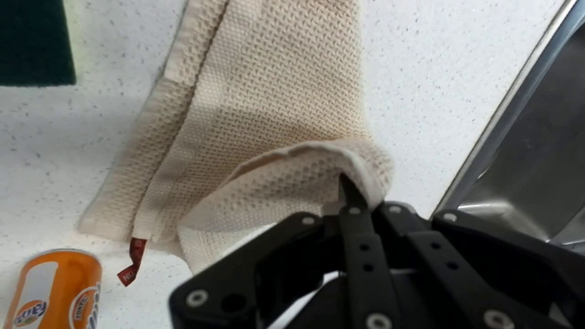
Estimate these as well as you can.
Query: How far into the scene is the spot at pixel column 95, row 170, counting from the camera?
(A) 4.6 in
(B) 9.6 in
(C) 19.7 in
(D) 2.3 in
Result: (B)
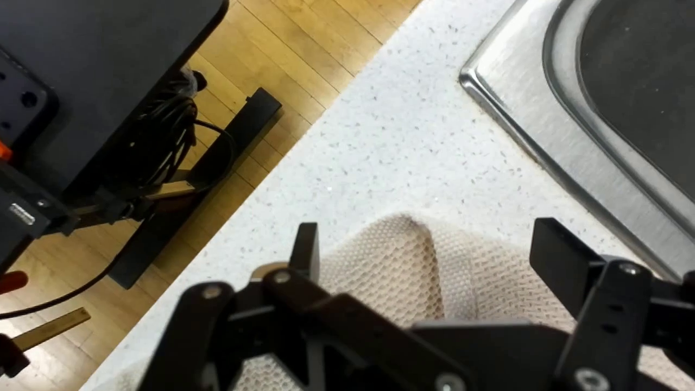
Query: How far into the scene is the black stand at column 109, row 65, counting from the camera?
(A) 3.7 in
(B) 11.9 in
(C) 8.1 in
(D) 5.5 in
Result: (B)
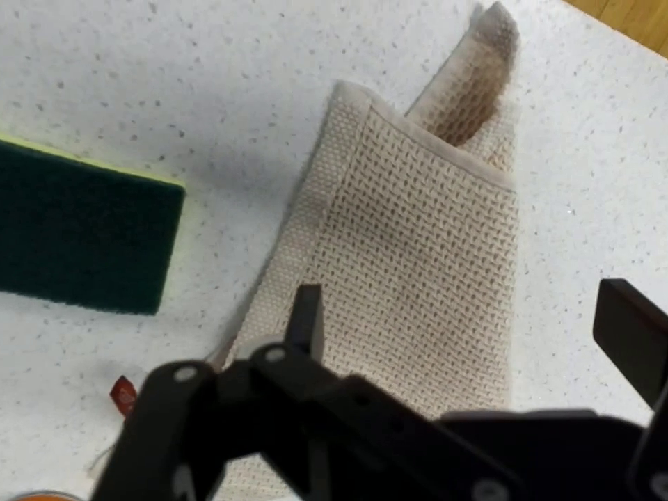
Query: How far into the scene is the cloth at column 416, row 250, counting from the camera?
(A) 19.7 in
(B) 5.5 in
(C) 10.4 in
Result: (C)
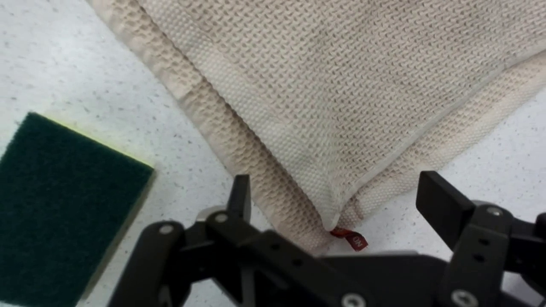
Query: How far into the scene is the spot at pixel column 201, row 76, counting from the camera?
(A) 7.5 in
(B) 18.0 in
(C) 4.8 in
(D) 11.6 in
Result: (A)
